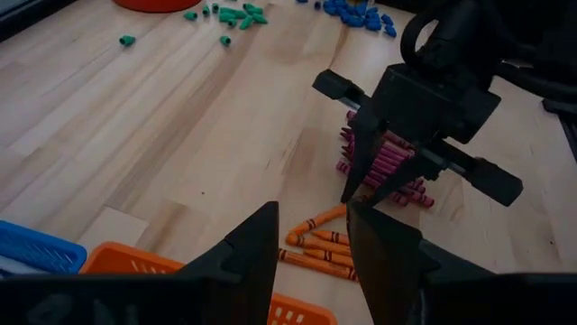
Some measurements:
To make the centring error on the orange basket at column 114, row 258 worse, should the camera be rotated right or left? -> right
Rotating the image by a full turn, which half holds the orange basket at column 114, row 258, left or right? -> left
